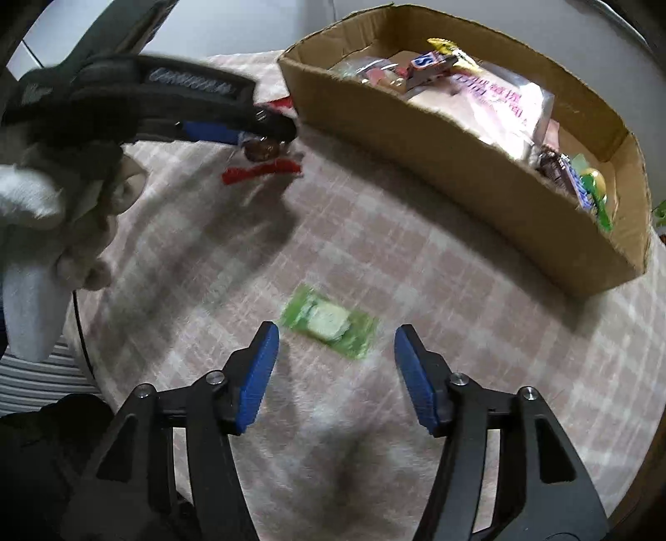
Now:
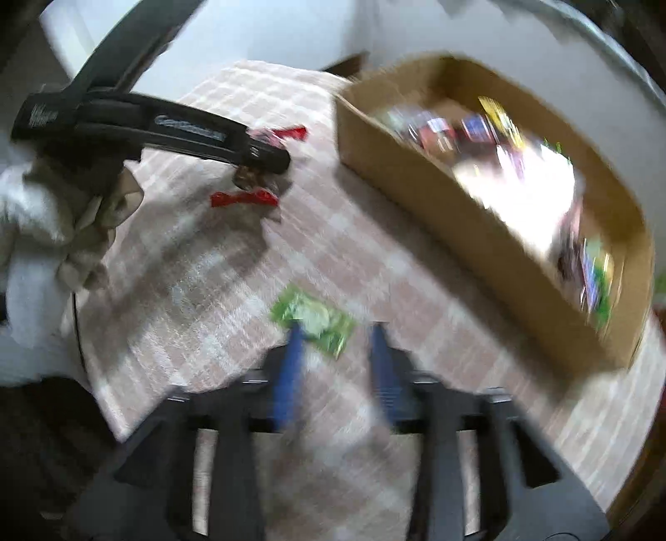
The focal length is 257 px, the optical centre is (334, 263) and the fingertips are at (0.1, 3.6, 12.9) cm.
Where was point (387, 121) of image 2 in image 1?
[334, 70]
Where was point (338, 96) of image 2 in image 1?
[280, 58]
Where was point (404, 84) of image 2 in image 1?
[350, 40]
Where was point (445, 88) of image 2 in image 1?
[397, 41]
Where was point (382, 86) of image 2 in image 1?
[325, 43]
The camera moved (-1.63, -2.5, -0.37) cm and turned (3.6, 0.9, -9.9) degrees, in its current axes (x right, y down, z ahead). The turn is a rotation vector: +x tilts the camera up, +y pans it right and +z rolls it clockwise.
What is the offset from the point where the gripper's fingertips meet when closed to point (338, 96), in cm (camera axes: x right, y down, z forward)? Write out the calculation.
In image 1: (280, 58)
Lens distortion: too large to triangulate
Depth ≈ 13.6 cm
Right of the camera ≈ 0.3 cm
Down from the camera ≈ -10.4 cm
From the fingertips = (right, down, depth) - fingertips = (0.3, -10.4, 13.6) - (0.1, 3.6, 12.9) = (0.2, -14.0, 0.7) cm
Between the fingers? no
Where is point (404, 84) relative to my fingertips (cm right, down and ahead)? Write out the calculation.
In image 1: (350, 40)
Lens distortion: large, but it has little effect on this depth
With the camera's turn undone = (350, 40) rotated by (-3.6, -0.9, 9.9) degrees = (380, 72)
Shift in x = 380 - 404 = -24 px
Pixels from centre = 380 - 334 = 46 px
Depth = (focal length * move right - pixels from centre * move ahead) / shift = (257 * (-1.63) - 46 * (-0.37)) / (-24) = (-418.91 - (-17.02)) / (-24) = -401.89 / (-24) = 16.7 cm
Right of the camera ≈ 5.8 cm
Down from the camera ≈ -14.6 cm
From the fingertips = (right, down, depth) - fingertips = (5.8, -14.6, 16.7) - (0.1, 3.6, 12.9) = (5.7, -18.2, 3.8) cm
Between the fingers? no
